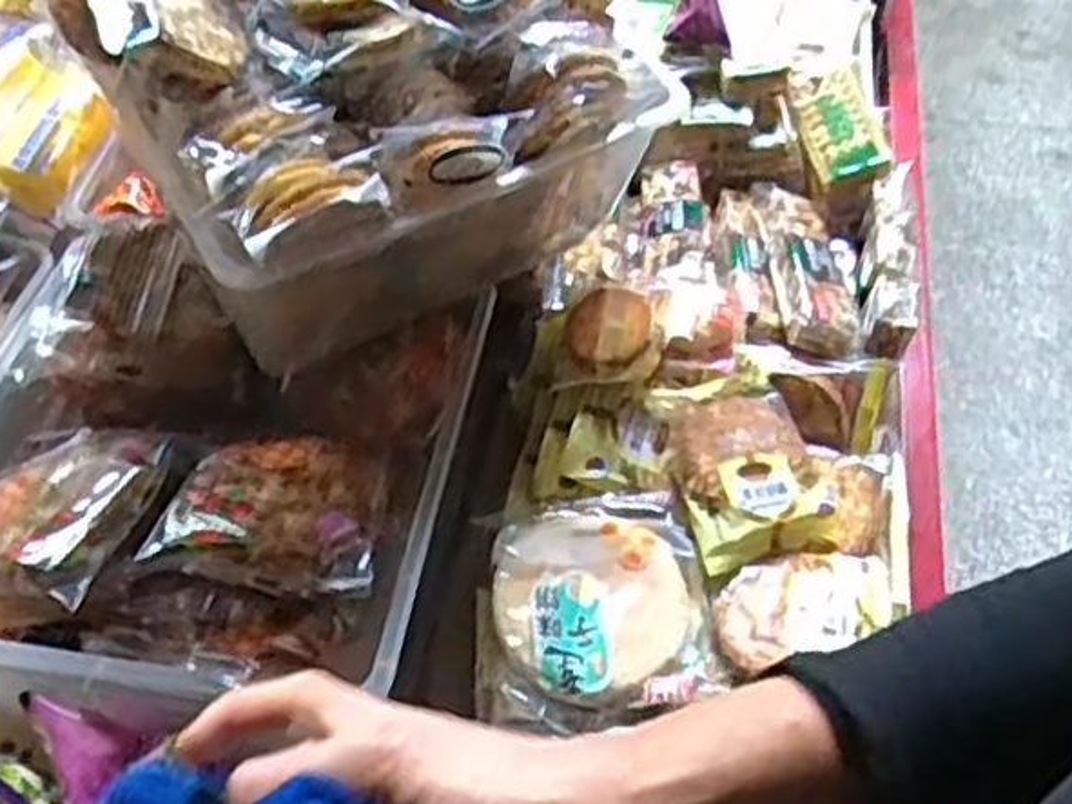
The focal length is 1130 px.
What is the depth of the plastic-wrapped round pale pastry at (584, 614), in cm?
62.4
